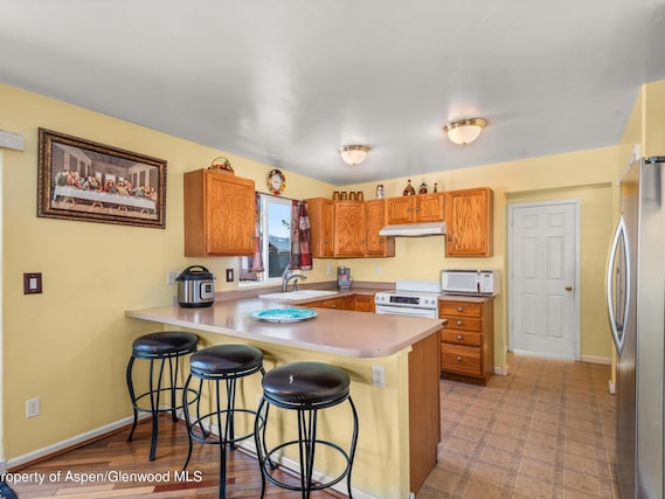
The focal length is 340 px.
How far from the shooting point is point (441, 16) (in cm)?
153

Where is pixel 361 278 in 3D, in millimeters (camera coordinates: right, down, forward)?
(423, 431, 5053)

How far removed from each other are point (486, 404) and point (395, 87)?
2.74 metres

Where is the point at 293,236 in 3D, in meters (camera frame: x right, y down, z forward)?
(-0.50, -0.17, 4.39)

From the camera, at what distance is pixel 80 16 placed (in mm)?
1463

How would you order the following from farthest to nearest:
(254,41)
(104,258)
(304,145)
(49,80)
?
1. (304,145)
2. (104,258)
3. (49,80)
4. (254,41)

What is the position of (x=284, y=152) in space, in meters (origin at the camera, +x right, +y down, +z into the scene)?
(-0.49, -0.99, 3.47)

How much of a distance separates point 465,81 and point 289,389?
2010mm

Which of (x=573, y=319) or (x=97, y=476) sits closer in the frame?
(x=97, y=476)

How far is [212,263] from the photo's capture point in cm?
330

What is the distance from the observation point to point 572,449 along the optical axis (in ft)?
7.80

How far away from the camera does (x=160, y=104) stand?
2345mm

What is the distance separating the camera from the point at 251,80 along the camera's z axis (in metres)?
2.04

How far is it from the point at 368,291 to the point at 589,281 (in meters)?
2.61

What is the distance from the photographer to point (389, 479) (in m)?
1.77

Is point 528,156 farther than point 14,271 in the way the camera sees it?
Yes

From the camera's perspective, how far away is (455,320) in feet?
11.9

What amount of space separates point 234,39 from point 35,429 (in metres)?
2.67

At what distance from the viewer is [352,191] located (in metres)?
5.08

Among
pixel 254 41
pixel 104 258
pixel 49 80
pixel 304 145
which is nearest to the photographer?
pixel 254 41

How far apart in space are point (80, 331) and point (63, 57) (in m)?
1.74

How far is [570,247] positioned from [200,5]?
459cm

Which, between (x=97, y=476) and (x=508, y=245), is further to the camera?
(x=508, y=245)
